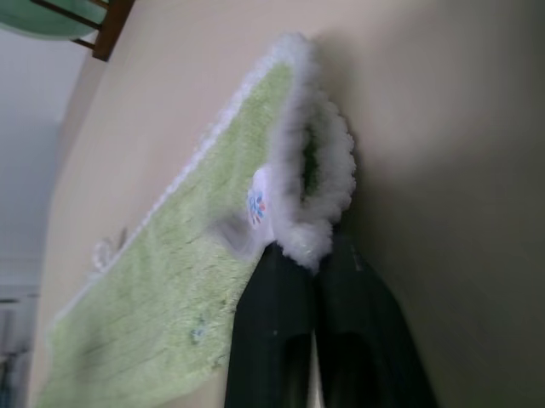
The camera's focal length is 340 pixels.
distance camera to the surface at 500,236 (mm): 71
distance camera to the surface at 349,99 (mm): 103
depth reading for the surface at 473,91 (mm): 78
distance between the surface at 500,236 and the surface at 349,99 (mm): 57
